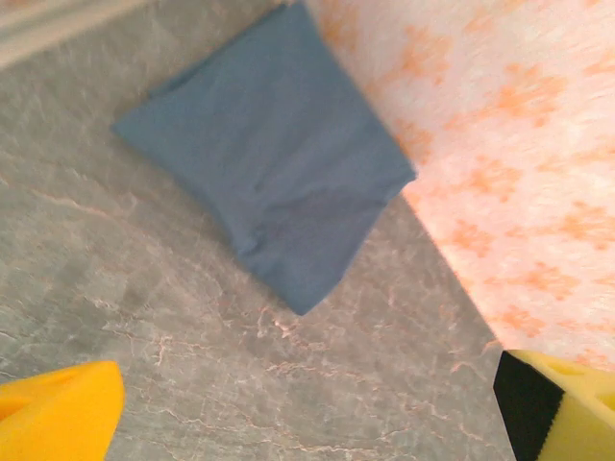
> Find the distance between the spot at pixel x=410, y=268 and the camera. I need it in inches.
Approximately 17.5 inches
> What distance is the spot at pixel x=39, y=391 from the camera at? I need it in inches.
Approximately 2.9 inches
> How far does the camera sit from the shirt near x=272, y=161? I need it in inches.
Approximately 12.8 inches
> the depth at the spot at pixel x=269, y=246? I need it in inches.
Approximately 12.3 inches
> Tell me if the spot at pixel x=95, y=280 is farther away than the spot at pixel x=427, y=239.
No
